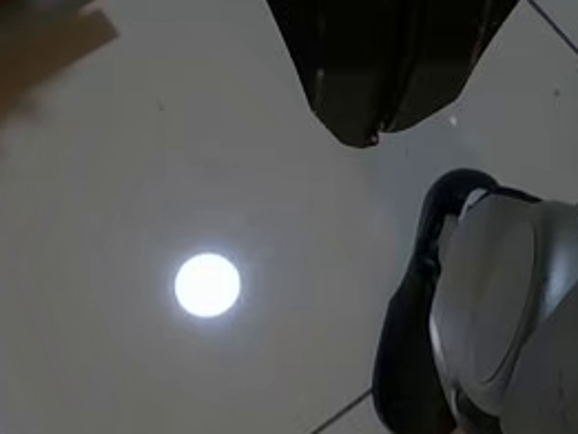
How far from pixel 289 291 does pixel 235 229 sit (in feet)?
0.19

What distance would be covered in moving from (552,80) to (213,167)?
25.5 cm

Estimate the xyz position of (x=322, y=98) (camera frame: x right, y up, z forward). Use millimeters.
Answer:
(3, 12, 88)

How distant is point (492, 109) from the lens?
0.64 m

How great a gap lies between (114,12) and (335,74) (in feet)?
2.04

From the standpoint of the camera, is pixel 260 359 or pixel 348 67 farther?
pixel 260 359

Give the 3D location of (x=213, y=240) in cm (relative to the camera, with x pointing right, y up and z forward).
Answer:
(-5.4, -1.7, 63.2)

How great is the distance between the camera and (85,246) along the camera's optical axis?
631mm

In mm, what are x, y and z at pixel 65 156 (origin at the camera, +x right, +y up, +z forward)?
(-164, 44, 645)

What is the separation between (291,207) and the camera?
0.64 m

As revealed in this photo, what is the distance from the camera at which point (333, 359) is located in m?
0.61

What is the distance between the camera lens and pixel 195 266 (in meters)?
0.63

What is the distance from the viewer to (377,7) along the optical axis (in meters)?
0.08

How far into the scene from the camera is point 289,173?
64.5 centimetres

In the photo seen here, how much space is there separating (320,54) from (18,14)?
55.4cm

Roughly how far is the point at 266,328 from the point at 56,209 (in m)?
0.17

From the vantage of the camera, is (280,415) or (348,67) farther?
(280,415)

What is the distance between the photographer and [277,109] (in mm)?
654

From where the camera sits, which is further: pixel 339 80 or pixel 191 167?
pixel 191 167

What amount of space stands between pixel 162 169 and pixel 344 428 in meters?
0.23

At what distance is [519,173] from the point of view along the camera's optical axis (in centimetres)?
63.3
